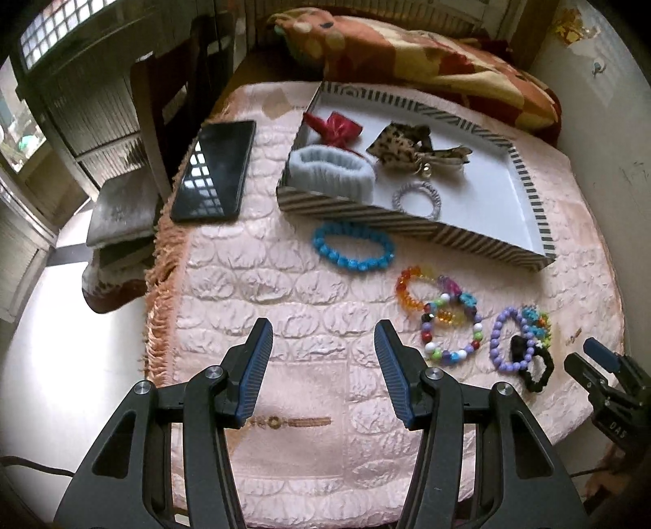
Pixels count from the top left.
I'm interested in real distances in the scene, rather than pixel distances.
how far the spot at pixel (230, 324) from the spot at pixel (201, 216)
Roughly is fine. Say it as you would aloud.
Eleven centimetres
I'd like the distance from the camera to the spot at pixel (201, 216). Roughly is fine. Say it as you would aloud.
Twenty-two centimetres
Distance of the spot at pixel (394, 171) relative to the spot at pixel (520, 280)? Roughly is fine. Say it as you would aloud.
Twenty centimetres
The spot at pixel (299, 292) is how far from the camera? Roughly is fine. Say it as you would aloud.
Twenty centimetres
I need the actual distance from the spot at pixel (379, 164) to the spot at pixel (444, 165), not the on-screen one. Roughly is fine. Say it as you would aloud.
Nine centimetres
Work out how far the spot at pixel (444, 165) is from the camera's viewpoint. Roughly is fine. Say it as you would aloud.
Twenty-eight centimetres
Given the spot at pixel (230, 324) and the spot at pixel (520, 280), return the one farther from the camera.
The spot at pixel (520, 280)
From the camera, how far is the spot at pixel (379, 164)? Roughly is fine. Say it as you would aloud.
Twenty-seven centimetres
